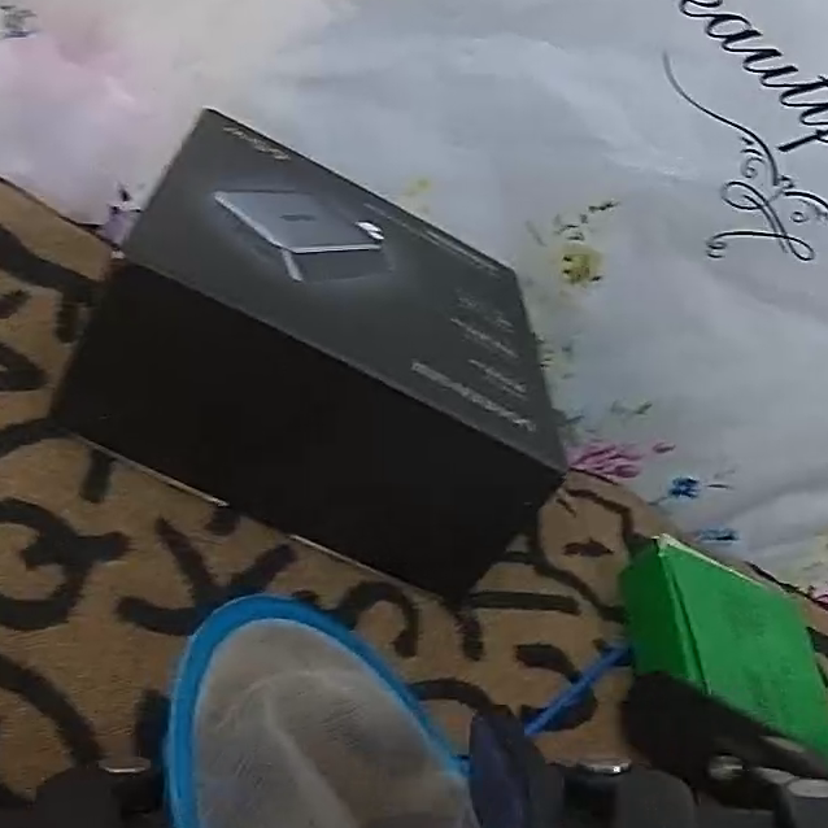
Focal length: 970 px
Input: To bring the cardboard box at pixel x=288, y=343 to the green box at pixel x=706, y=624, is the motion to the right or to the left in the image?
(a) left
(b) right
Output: b
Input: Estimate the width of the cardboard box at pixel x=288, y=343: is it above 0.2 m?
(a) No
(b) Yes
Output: a
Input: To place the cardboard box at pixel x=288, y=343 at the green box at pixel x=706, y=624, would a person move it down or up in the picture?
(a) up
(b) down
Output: b
